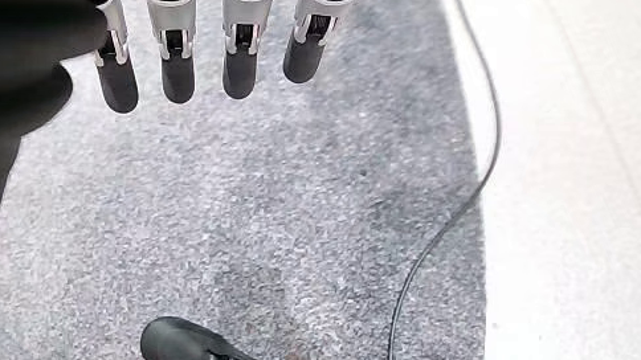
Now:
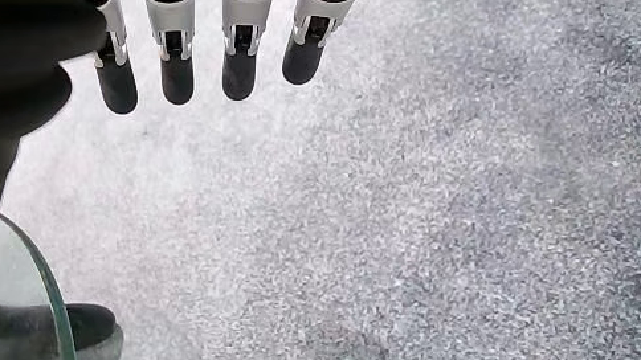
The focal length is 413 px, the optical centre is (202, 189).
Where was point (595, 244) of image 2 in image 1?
[347, 182]
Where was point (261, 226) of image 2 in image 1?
[75, 201]
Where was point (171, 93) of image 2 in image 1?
on the gripper
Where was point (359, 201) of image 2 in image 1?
[168, 165]
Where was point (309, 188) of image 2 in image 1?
[121, 156]
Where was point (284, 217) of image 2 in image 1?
[98, 188]
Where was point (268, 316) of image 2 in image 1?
[91, 291]
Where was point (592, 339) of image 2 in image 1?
[348, 259]
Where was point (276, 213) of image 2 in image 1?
[89, 185]
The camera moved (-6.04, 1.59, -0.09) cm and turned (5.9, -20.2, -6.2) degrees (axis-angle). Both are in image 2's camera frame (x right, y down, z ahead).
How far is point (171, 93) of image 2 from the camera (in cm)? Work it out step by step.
In image 1: it moves with the camera, so can't triangulate
Depth by eye ~ 19.1 cm
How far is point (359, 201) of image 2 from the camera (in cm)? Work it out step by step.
In image 1: (168, 165)
Lens distortion: small
With the camera's turn undone = (168, 165) rotated by (-5.9, 20.2, 6.2) degrees = (317, 212)
Shift in x = 317 - 359 = -42 px
Pixels from centre = 317 - 202 = 115 px
Depth = (focal length * move right - pixels from centre * move ahead) / shift = (413 * (-6.04) - 115 * (-0.09)) / (-42) = (-2494.52 - (-10.35)) / (-42) = -2484.17 / (-42) = 59.1 cm
